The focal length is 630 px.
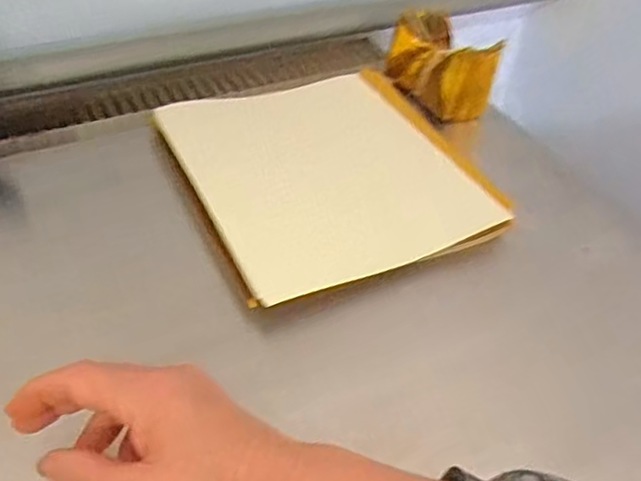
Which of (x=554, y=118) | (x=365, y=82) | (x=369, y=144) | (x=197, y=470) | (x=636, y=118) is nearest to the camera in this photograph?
(x=197, y=470)

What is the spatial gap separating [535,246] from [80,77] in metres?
0.474

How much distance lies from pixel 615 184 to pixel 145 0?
0.679 m

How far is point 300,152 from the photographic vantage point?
1.872 ft

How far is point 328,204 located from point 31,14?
34.9 cm

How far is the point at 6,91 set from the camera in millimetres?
606

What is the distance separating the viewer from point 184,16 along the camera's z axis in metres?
0.672

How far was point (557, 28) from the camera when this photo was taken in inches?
33.98

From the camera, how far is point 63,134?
0.595m

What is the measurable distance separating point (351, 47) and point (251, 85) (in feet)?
0.440

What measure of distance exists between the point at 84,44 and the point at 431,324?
1.456ft

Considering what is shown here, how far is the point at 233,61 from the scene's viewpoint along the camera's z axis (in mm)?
699

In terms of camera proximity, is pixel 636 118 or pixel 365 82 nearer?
pixel 365 82

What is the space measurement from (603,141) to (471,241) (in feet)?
1.597

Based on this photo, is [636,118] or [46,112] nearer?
[46,112]

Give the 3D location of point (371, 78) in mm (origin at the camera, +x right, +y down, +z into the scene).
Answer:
(52, -166, 646)

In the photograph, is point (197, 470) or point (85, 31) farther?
point (85, 31)

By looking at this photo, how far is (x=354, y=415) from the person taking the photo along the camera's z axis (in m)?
0.536

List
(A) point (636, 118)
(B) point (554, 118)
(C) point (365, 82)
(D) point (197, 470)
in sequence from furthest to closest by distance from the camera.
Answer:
1. (B) point (554, 118)
2. (A) point (636, 118)
3. (C) point (365, 82)
4. (D) point (197, 470)

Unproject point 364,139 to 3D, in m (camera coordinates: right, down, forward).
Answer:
(0.040, -0.093, 0.580)

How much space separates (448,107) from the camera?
0.617 m

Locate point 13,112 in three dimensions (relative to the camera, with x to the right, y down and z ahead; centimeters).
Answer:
(-28.8, -12.1, 59.5)

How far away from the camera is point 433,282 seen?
1.752 feet
